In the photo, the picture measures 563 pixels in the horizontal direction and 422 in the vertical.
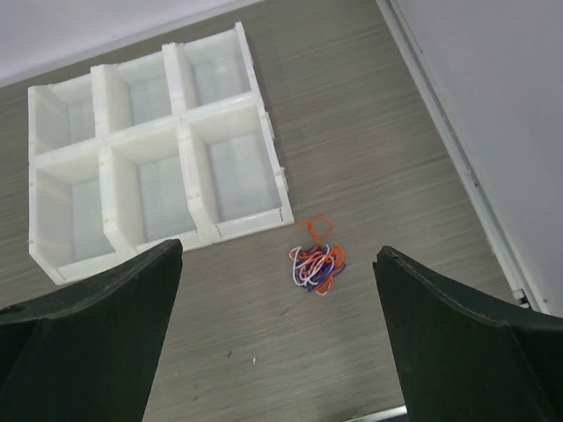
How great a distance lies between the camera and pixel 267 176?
532mm

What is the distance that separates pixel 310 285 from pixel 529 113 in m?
0.329

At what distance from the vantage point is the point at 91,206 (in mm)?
558

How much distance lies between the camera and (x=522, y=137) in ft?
1.346

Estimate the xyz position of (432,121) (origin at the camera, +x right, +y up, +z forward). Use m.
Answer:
(0.231, 0.138, 0.530)

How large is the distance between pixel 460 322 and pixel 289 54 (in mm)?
601

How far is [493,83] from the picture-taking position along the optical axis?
0.434 metres

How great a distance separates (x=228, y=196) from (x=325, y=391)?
1.000 feet

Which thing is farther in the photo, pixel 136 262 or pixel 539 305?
pixel 539 305

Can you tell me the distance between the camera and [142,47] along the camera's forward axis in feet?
2.160

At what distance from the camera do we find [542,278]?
44.1 centimetres

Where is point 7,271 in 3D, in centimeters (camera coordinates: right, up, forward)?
(-44.1, -9.7, 54.6)

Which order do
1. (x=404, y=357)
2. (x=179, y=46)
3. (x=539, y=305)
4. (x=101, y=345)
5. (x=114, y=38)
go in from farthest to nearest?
(x=114, y=38)
(x=179, y=46)
(x=539, y=305)
(x=404, y=357)
(x=101, y=345)

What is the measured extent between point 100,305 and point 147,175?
0.512m

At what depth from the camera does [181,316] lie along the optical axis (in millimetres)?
492

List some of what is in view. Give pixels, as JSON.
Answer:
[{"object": "cables", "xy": [317, 264]}]

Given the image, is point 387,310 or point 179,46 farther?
point 179,46

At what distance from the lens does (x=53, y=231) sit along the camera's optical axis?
0.507 meters
